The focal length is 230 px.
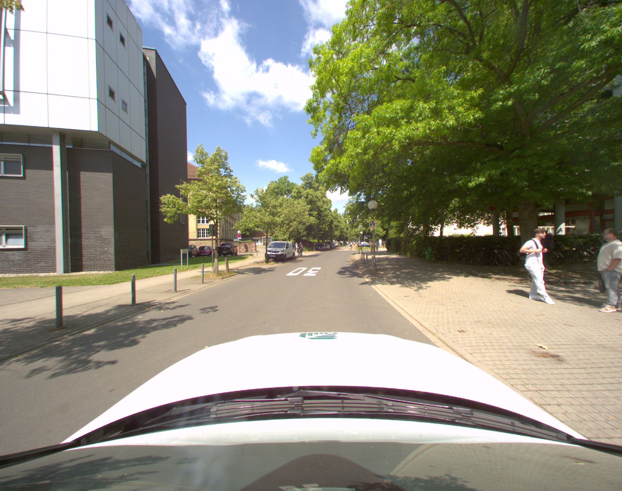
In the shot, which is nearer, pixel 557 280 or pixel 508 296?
pixel 508 296

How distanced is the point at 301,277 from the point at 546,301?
7.88 meters

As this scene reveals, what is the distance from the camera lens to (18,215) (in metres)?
12.6

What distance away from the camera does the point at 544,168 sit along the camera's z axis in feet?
24.1

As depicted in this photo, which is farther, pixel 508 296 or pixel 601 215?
pixel 601 215

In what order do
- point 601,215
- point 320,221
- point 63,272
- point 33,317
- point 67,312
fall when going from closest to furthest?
1. point 33,317
2. point 67,312
3. point 63,272
4. point 601,215
5. point 320,221

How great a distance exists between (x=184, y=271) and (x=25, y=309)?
7524mm

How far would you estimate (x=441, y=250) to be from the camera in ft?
55.3

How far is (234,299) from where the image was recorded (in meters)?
6.45

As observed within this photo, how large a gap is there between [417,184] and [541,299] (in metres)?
5.84

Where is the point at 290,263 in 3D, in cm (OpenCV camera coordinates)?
(-211, 159, 1934)

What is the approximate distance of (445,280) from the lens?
859 cm

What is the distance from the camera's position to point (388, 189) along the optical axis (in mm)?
10639

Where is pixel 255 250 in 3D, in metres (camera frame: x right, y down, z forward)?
(-10.84, 1.17, 42.11)

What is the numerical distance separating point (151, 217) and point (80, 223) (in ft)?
20.5

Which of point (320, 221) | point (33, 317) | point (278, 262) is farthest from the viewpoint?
point (320, 221)

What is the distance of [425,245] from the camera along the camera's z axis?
60.4 feet

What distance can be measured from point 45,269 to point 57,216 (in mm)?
3079

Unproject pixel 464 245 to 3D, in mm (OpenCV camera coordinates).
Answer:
(8853, 99, 13806)

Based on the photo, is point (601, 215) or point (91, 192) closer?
point (91, 192)

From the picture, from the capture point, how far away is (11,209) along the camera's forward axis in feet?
41.1

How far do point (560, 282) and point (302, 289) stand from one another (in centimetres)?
824

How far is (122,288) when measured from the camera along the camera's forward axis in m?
8.40
